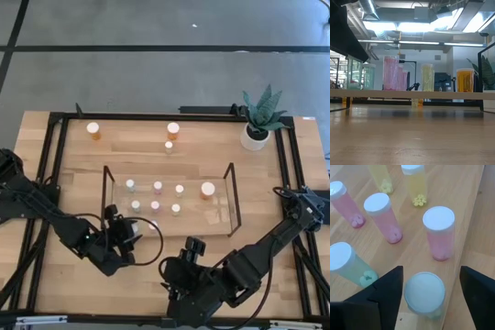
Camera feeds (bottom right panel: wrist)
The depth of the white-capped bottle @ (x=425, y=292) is 9 cm.
